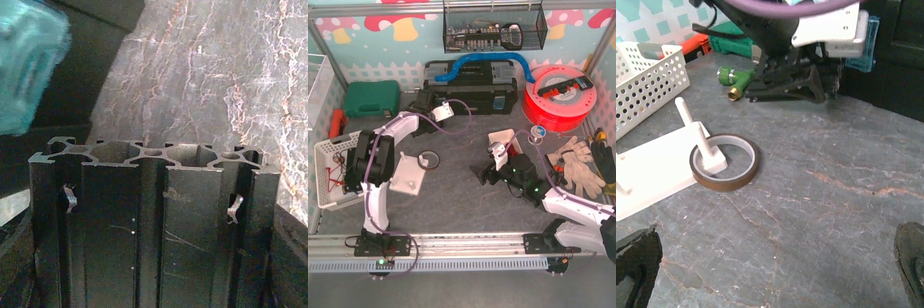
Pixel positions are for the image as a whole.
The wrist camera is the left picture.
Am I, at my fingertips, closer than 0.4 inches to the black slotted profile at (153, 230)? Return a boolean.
False
